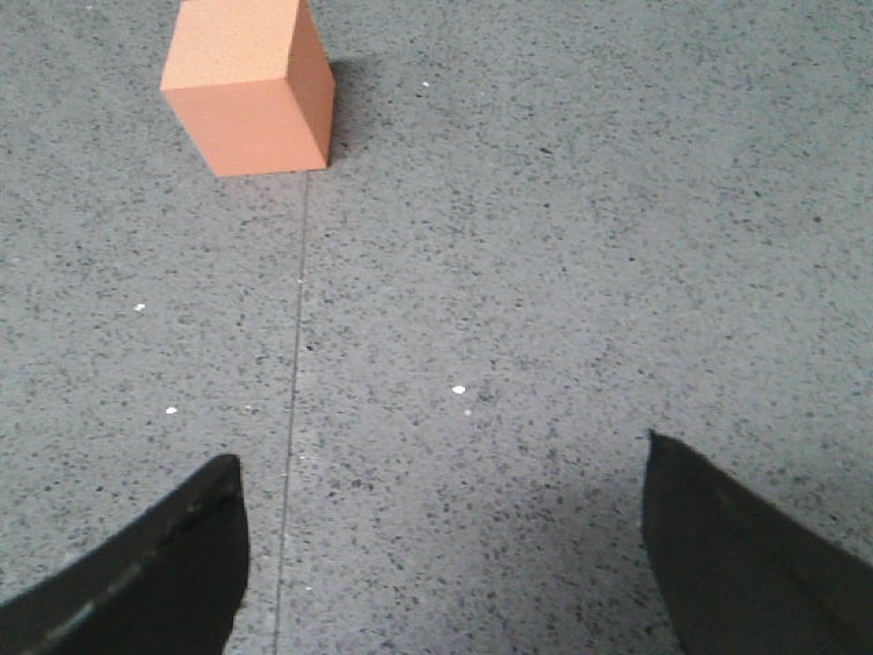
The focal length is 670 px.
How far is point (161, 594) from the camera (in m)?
0.082
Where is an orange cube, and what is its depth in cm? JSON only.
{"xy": [247, 82], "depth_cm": 30.0}
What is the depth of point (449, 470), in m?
0.271
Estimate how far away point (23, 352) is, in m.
0.322
